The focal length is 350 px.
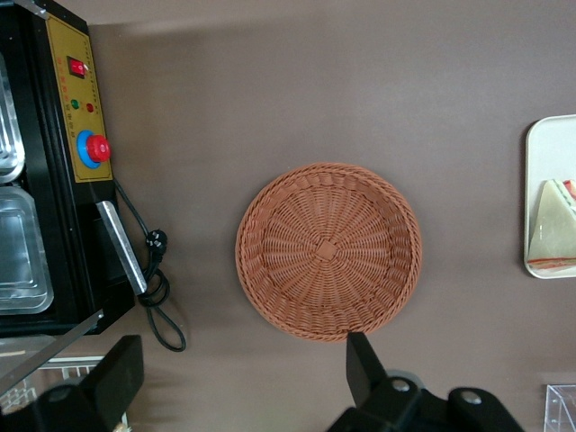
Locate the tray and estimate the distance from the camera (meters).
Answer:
(540,145), 0.553 meters

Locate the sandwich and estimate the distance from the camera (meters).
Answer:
(552, 225), 0.573 meters

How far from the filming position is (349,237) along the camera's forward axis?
58.9 cm

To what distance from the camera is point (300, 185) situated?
56.5 cm

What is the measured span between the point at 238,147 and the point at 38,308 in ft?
1.283

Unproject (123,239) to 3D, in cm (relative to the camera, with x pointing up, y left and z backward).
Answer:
(-2.9, 25.0, -52.2)

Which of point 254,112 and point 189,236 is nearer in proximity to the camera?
point 254,112

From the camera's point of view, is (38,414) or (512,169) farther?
(512,169)

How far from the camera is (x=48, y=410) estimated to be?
9.2 centimetres

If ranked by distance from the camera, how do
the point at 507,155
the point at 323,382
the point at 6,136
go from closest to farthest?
the point at 6,136
the point at 507,155
the point at 323,382

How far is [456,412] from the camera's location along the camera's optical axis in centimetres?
9.6

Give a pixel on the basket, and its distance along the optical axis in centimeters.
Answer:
(328, 250), 59.5 centimeters

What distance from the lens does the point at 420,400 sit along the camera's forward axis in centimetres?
10.1

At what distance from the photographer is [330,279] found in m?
0.604

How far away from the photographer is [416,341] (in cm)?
62.4

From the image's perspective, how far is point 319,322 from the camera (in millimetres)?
595

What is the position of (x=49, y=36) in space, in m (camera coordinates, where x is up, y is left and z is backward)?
(0.249, 0.326, -0.469)

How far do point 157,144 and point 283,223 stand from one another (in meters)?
0.253

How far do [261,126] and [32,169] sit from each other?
33.2cm

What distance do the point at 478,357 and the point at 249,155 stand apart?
0.541m
